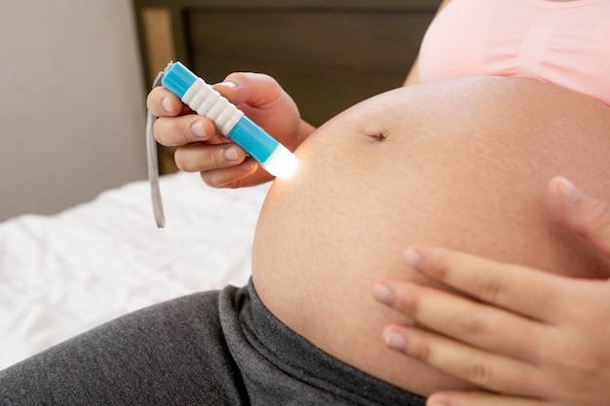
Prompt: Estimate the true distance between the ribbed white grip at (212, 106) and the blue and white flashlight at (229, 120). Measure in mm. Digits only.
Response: 14

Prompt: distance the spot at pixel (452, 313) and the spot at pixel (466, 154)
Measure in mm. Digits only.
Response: 110

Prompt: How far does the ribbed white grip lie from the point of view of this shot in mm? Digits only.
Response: 505

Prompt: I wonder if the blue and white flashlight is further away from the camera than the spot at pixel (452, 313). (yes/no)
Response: yes

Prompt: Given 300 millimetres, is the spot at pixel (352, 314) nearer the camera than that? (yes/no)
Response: no

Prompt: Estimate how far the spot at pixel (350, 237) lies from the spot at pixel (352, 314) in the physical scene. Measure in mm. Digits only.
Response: 44

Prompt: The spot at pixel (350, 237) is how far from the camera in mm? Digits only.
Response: 468

